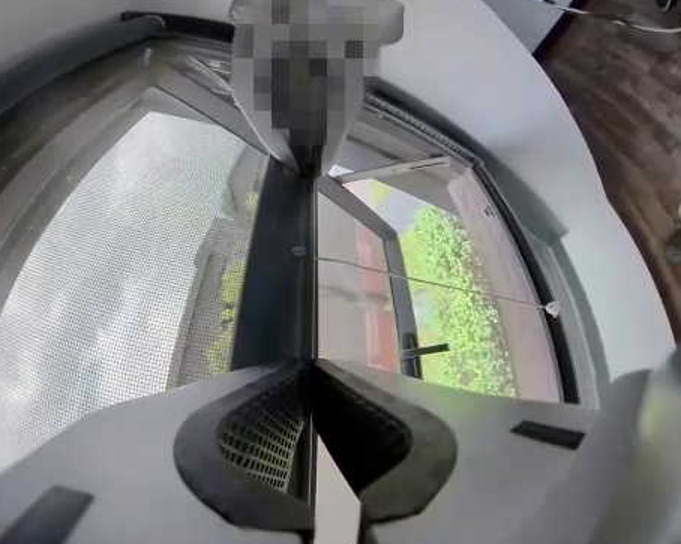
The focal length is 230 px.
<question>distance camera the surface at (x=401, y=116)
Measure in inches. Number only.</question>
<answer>16.2</answer>
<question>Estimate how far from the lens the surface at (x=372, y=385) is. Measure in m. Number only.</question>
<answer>0.081</answer>
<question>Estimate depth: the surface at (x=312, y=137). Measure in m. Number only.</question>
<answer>0.130</answer>
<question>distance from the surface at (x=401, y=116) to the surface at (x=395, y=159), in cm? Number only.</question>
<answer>14.4</answer>
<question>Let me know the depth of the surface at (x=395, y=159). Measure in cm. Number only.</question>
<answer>55.0</answer>
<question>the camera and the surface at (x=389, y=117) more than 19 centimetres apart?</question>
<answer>Yep.</answer>
